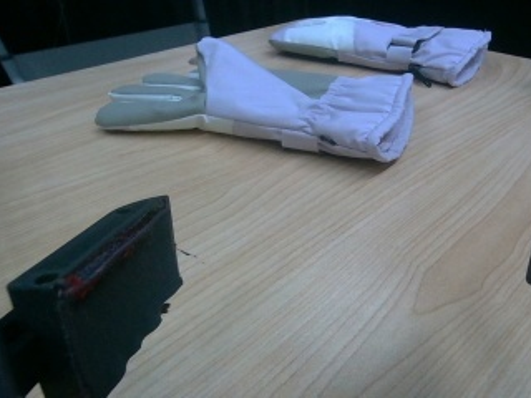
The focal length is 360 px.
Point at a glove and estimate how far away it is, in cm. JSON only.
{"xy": [437, 52], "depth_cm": 34.2}
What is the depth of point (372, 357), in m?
0.13
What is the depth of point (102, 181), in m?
0.23
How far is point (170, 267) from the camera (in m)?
0.08
